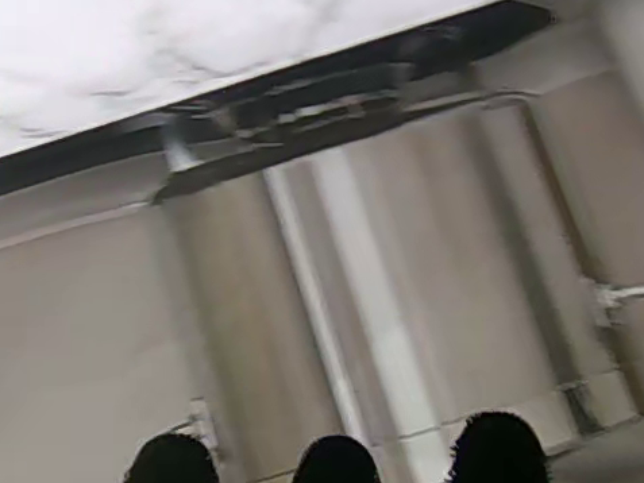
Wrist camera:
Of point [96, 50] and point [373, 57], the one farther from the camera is point [373, 57].
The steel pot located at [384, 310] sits 480 mm from the camera.
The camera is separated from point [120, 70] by 387 mm.
